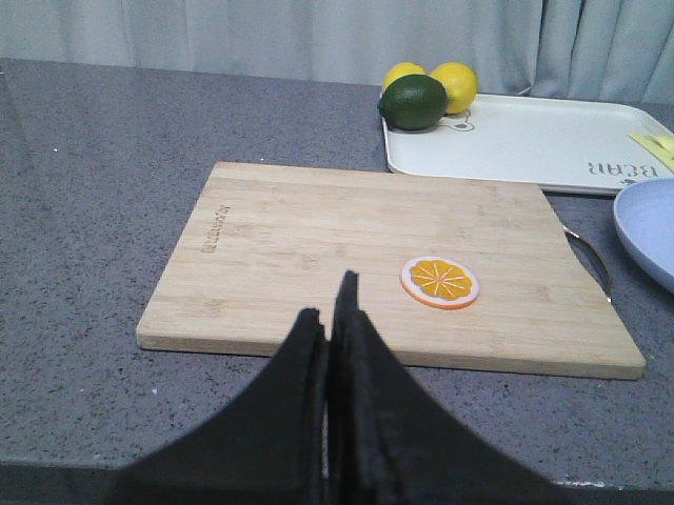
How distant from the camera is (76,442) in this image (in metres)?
0.282

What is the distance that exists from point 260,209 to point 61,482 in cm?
24.8

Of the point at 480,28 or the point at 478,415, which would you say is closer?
the point at 478,415

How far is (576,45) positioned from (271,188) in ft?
1.832

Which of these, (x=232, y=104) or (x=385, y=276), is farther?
(x=232, y=104)

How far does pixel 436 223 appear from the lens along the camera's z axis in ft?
1.494

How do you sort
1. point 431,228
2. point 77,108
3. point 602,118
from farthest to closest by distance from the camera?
point 602,118
point 77,108
point 431,228

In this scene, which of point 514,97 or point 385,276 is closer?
point 385,276

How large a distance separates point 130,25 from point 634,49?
0.745m

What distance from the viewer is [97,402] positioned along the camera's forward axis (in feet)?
0.997

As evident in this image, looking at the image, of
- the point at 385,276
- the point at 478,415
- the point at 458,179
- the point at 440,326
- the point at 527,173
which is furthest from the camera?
the point at 527,173

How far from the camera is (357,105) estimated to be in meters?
0.730

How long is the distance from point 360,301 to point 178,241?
0.155 metres

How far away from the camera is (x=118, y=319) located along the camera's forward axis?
14.12 inches

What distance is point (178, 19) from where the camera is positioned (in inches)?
29.78

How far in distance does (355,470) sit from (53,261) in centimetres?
40.2

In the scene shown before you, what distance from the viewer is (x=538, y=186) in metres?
0.536

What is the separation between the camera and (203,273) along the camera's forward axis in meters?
0.380

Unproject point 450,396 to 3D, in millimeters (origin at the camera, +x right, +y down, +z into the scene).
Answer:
(70, 104, 323)

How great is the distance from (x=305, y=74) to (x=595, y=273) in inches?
20.91

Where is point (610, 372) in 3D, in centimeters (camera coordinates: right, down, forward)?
(17.7, 9.3, 33.8)

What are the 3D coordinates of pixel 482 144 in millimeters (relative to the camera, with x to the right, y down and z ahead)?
(178, -104, 636)

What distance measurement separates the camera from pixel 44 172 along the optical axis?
52.0 cm
